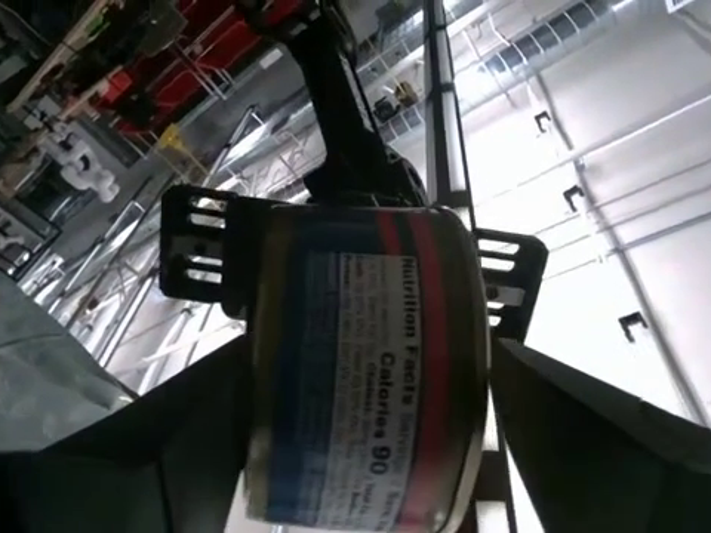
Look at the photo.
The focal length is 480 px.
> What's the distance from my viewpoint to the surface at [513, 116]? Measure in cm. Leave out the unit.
370.3
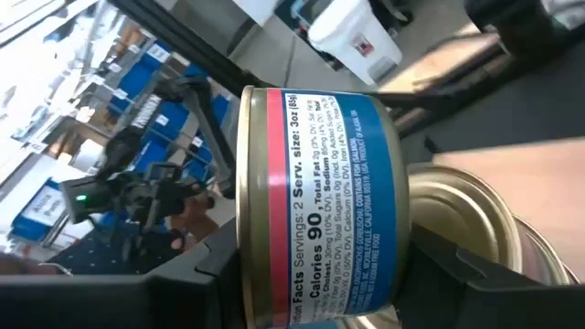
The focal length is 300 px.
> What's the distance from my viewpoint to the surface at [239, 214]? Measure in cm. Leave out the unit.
7.0
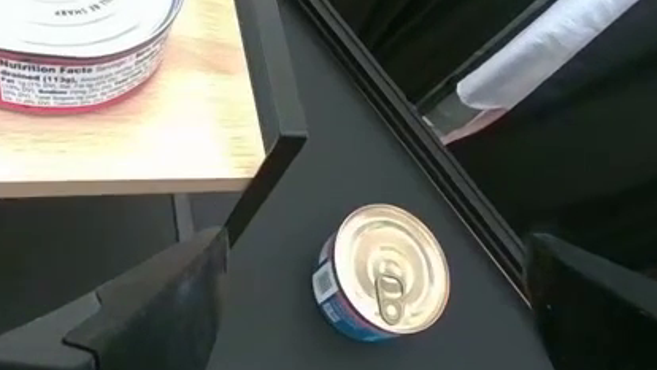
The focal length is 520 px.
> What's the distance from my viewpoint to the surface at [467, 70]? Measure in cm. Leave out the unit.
136.5
